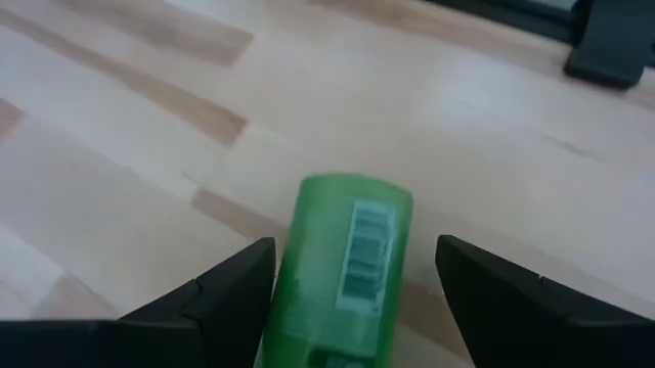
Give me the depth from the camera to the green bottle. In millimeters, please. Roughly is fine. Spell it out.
ninety millimetres
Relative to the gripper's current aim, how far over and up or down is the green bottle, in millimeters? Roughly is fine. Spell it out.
eight millimetres left, two millimetres down
